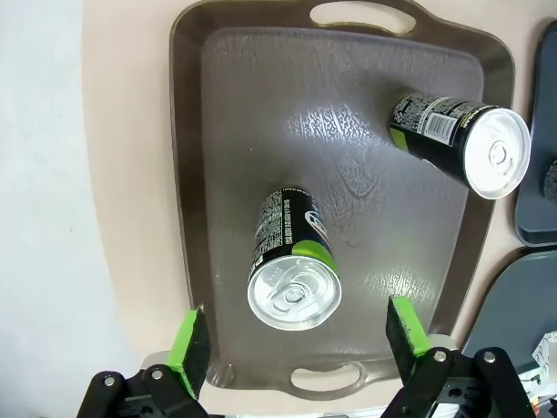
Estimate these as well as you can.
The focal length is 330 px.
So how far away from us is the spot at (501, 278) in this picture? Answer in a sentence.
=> The camera sees the spot at (501, 278) at a depth of 34.0 centimeters.
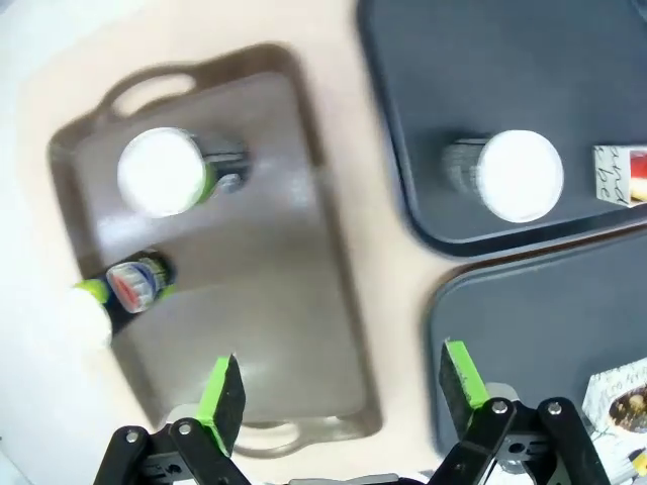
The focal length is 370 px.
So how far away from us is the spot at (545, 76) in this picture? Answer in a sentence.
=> The camera sees the spot at (545, 76) at a depth of 26.1 centimeters.
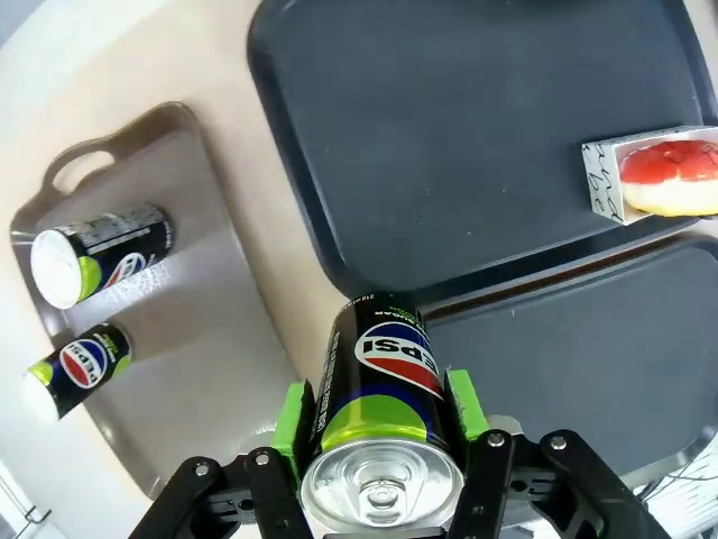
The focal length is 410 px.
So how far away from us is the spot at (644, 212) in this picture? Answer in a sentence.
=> The camera sees the spot at (644, 212) at a depth of 20.6 centimeters.
